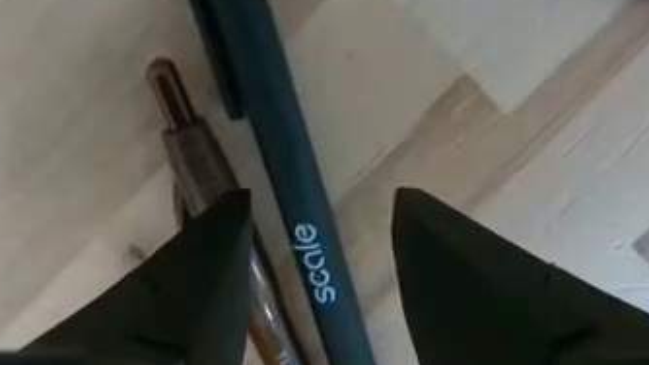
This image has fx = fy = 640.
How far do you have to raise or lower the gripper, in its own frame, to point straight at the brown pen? up 0.8cm
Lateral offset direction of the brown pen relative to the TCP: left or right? left
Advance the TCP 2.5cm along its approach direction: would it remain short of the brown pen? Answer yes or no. no
